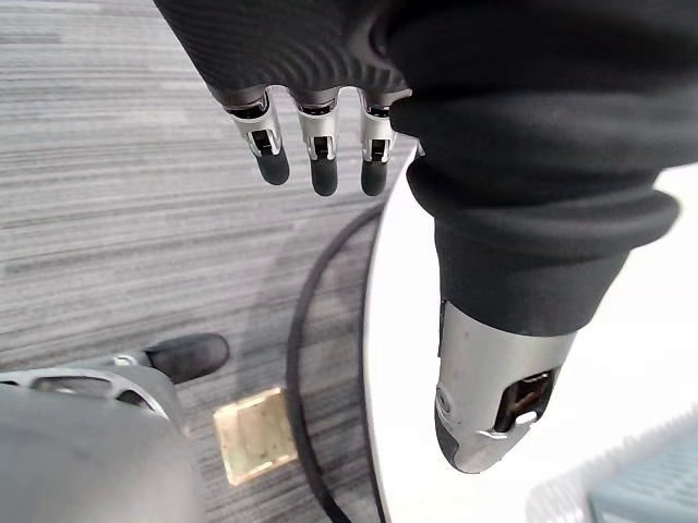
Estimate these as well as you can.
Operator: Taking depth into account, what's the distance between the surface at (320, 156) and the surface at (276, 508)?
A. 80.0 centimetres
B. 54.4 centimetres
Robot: B. 54.4 centimetres
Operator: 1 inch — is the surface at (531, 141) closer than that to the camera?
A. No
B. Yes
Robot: A. No
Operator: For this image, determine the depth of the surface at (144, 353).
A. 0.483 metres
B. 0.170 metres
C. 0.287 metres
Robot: A. 0.483 metres
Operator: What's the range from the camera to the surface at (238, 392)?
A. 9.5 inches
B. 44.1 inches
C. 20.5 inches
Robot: C. 20.5 inches
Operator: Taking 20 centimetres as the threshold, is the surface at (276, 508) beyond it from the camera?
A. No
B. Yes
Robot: B. Yes
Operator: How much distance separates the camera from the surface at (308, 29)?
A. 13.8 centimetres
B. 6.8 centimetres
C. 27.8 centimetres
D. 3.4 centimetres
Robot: B. 6.8 centimetres
